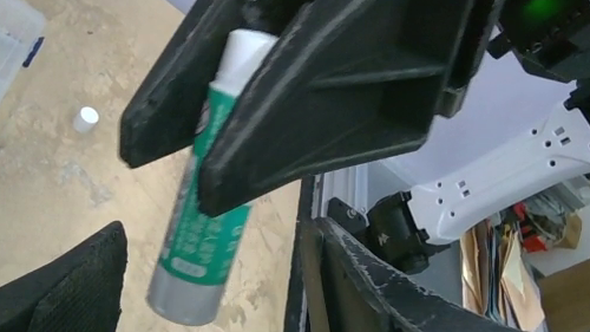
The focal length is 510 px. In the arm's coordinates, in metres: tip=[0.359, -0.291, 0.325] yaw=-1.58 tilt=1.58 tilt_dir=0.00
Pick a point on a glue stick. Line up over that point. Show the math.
Glue stick: pixel (202, 238)
Where the gripper would land: (222, 225)
Offset right in the picture: about -0.014 m
Offset up in the picture: about -0.017 m
Picture right, in the arm's axes = (cos(yaw), sin(yaw)) = (cos(-1.58), sin(-1.58)) = (-0.009, -1.000)
Picture up, in the arm's axes = (-sin(yaw), cos(yaw)) = (1.000, -0.009)
Move = offset right * picture right + offset up * picture up = -0.014 * (-0.009, -1.000) + (-0.017) * (1.000, -0.009) = (-0.017, 0.014) m
Goal = tip + move = (0.359, -0.291) + (-0.017, 0.014) = (0.342, -0.277) m
Distance to move = sqrt((-0.017)^2 + 0.014^2) = 0.022 m
Lined up to begin with (within 0.02 m)? 0.022 >= 0.02, so no
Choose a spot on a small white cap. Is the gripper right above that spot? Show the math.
Small white cap: pixel (86, 117)
Where the gripper would land: (222, 225)
Offset right in the picture: about 0.011 m (as if seen from straight overhead; perspective puts the point's pixel left of the landing spot)
Offset up in the picture: about 0.280 m
Picture right, in the arm's axes = (cos(yaw), sin(yaw)) = (cos(-1.58), sin(-1.58)) = (-0.009, -1.000)
Picture up, in the arm's axes = (-sin(yaw), cos(yaw)) = (1.000, -0.009)
Move = offset right * picture right + offset up * picture up = 0.011 * (-0.009, -1.000) + 0.280 * (1.000, -0.009) = (0.280, -0.014) m
Goal = tip + move = (0.359, -0.291) + (0.280, -0.014) = (0.639, -0.305) m
Distance to move = sqrt(0.280^2 + (-0.014)^2) = 0.280 m
Lined up (within 0.02 m)? 0.280 >= 0.02, so no
